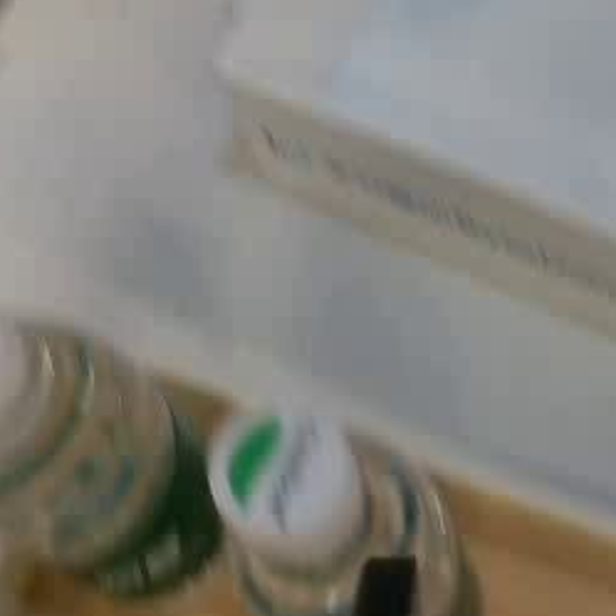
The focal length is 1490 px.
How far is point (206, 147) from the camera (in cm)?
57.6
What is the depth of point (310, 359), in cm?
53.8
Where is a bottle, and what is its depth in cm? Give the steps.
Location: (65, 449)
Edge pixels: (2, 534), (103, 347)
Size in pixels = sqrt((103 - 2)^2 + (534 - 347)^2) = 213 px
Real size ≈ 5.6 cm
Depth = focal length * real size / size in pixels = 1490 * 5.6 / 213 = 39.2 cm
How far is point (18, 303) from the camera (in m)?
0.562
